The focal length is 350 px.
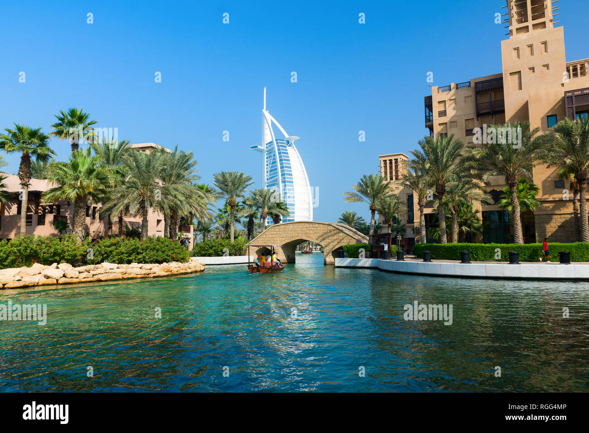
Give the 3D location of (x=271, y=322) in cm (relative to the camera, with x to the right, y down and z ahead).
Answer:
(-81, 373, 1233)

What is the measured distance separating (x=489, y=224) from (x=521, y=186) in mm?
7426

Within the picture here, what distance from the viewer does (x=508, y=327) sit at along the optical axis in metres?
10.7

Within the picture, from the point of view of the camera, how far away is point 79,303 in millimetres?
16438

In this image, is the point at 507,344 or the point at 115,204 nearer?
the point at 507,344

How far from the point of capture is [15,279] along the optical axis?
22.3m

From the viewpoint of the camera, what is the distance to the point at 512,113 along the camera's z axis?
4181 centimetres

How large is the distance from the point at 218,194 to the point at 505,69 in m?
40.8

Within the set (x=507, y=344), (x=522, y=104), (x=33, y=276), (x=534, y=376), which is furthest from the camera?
(x=522, y=104)

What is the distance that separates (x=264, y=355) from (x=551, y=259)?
25.3 metres

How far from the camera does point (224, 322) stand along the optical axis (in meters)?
12.4

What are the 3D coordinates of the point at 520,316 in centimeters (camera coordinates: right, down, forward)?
(783, 348, 1213)

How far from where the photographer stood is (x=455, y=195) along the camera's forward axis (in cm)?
3631

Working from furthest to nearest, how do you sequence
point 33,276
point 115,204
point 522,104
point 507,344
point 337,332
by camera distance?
point 522,104 > point 115,204 > point 33,276 > point 337,332 > point 507,344

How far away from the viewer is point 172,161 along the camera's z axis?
3962cm

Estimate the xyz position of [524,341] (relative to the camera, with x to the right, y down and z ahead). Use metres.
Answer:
(6.05, 3.30, 9.22)

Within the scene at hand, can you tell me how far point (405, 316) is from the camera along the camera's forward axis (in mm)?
12711

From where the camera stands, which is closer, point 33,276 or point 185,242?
point 33,276

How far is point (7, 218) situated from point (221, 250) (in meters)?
23.1

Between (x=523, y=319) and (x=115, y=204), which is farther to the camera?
(x=115, y=204)

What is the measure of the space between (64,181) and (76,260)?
659 cm

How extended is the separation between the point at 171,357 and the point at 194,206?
106 feet

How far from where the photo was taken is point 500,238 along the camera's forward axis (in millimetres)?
39688
